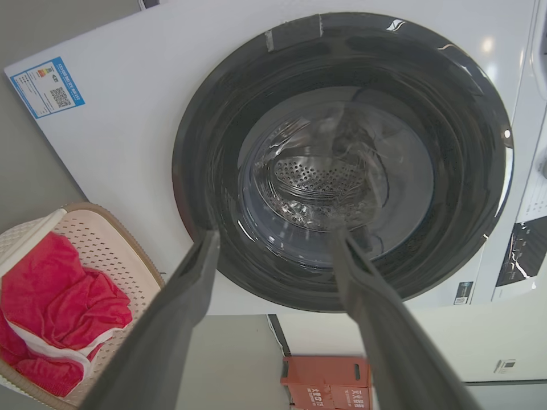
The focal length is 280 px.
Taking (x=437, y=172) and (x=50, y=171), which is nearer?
(x=437, y=172)

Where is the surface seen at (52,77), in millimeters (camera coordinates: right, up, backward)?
(-331, 191, -403)

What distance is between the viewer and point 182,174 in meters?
0.431

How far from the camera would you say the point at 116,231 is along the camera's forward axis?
0.453 metres

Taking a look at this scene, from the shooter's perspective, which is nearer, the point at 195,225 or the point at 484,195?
the point at 484,195

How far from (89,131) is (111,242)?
0.609 ft

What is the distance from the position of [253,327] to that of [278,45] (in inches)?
47.31

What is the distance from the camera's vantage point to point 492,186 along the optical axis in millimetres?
356

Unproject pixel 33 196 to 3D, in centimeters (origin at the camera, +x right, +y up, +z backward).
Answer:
(-40.4, 1.5, -46.2)

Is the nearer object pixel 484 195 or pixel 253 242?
pixel 484 195

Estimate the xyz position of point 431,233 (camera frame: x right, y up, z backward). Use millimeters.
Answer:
(245, -45, -427)

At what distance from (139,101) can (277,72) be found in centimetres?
21.2

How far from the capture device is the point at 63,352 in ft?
1.275

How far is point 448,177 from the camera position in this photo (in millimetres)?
374

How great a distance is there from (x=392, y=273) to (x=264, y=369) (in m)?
1.082

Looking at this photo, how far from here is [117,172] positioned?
1.589 ft

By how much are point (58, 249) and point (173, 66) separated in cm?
34.4

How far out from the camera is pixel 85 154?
474 mm

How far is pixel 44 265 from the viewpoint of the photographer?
0.427 m

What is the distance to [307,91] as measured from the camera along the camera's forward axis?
0.353 metres

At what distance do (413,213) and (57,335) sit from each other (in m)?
0.561
